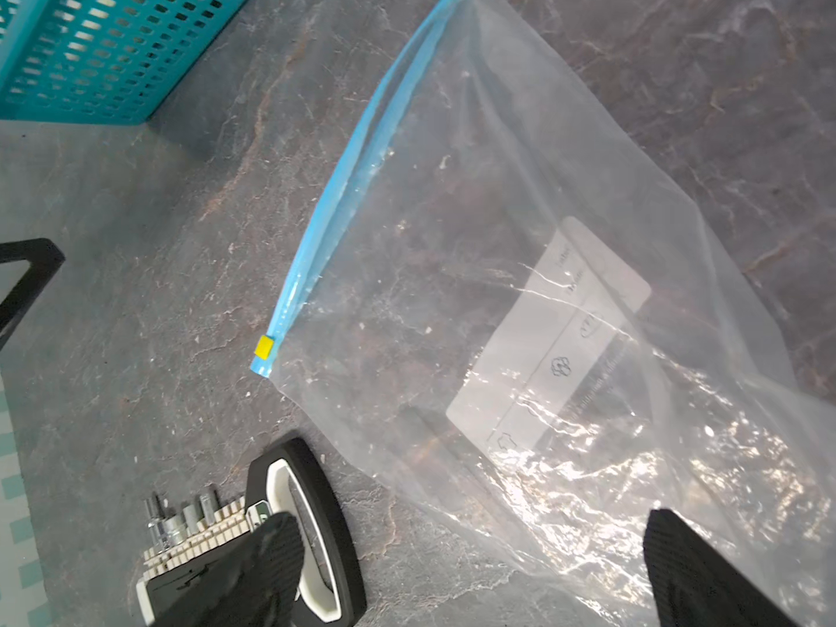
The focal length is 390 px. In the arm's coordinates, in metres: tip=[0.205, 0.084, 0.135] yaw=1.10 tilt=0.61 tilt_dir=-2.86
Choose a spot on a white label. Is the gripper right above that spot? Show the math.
White label: at (563, 322)
Spot straight below the gripper: (572, 407)
Offset right in the picture ~ -0.005 m
Offset up in the picture ~ 0.042 m
Picture right, in the arm's axes = (cos(yaw), sin(yaw)) = (cos(1.10), sin(1.10)) = (0.454, 0.891)
Picture up, in the arm's axes = (-sin(yaw), cos(yaw)) = (-0.891, 0.454)
Move = offset right * picture right + offset up * picture up = -0.005 * (0.454, 0.891) + 0.042 * (-0.891, 0.454) = (-0.040, 0.015) m
Goal = tip + move = (0.205, 0.084) + (-0.040, 0.015) = (0.165, 0.099) m
Length of the move = sqrt((-0.040)**2 + 0.015**2) = 0.043 m
Lined up (within 0.02 m)? 0.043 >= 0.02, so no
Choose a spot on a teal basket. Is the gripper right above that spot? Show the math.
Teal basket: at (46, 50)
Spot straight below the gripper: (572, 407)
Offset right in the picture ~ -0.314 m
Offset up in the picture ~ 0.204 m
Picture right, in the arm's axes = (cos(yaw), sin(yaw)) = (cos(1.10), sin(1.10)) = (0.454, 0.891)
Picture up, in the arm's axes = (-sin(yaw), cos(yaw)) = (-0.891, 0.454)
Move = offset right * picture right + offset up * picture up = -0.314 * (0.454, 0.891) + 0.204 * (-0.891, 0.454) = (-0.324, -0.187) m
Goal = tip + move = (0.205, 0.084) + (-0.324, -0.187) = (-0.119, -0.103) m
Length of the move = sqrt((-0.324)**2 + (-0.187)**2) = 0.374 m
Lined up (within 0.02 m)? 0.374 >= 0.02, so no
